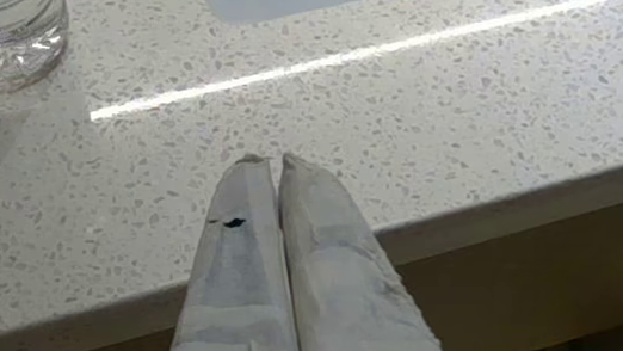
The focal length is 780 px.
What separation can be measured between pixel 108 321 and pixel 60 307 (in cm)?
2.2

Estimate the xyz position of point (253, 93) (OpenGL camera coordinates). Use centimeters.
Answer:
(-2.9, 3.9, -37.1)

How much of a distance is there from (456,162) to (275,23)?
11.6cm

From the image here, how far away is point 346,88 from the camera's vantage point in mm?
379

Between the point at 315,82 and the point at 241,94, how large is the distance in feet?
0.119

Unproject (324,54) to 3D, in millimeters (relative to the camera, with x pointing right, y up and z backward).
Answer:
(4, 59, -390)

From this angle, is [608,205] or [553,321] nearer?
[608,205]

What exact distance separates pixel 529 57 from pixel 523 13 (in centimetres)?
3.0

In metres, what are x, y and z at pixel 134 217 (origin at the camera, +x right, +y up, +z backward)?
(-0.076, -0.018, -0.325)

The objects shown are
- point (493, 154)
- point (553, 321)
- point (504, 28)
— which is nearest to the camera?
point (493, 154)

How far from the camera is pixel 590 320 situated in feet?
2.185

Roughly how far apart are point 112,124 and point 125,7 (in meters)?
0.077

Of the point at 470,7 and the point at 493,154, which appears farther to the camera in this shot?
the point at 470,7

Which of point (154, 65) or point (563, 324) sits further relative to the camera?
point (563, 324)

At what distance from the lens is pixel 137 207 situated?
329mm

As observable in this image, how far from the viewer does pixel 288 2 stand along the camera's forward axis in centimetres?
62.5

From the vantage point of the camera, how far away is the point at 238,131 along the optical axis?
1.172 ft

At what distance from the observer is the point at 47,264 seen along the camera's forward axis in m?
0.308

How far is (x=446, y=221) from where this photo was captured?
1.143 ft

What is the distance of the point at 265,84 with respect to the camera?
0.375 meters

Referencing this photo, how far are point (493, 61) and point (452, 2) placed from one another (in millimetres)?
42

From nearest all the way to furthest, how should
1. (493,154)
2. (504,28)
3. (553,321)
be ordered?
(493,154)
(504,28)
(553,321)

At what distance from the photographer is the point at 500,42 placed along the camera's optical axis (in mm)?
405
